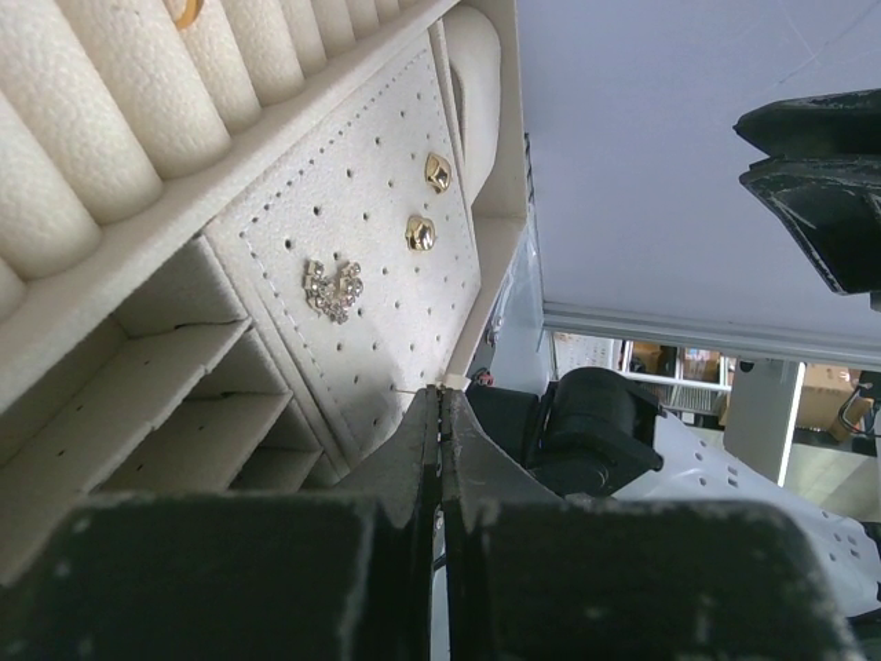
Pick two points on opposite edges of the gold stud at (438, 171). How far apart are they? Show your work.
True size ≈ 1.2 cm
Edges: (438, 154), (438, 193)
Apparent size = 193 − 154 = 39 px
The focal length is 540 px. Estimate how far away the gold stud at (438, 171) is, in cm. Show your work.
Depth = focal length × true size / apparent size = 540 × 1.2 / 39 = 16.6 cm
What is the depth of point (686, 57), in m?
0.465
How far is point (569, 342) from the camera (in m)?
0.919
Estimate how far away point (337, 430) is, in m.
0.126
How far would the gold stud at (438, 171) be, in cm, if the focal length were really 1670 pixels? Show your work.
Depth = focal length × true size / apparent size = 1670 × 1.2 / 39 = 51.4 cm
